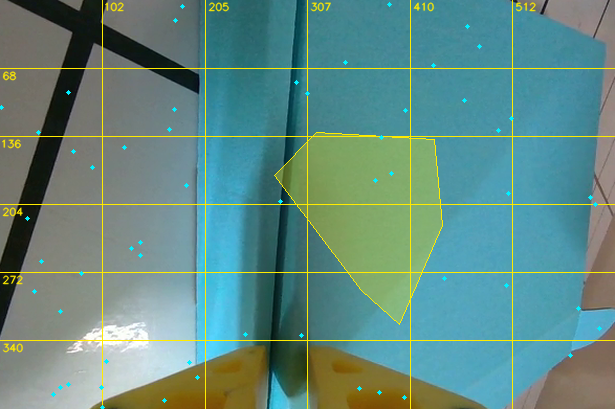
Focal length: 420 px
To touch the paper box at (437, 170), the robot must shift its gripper 4.9 centimetres right, 2.6 centimetres up and 5.5 centimetres forward.
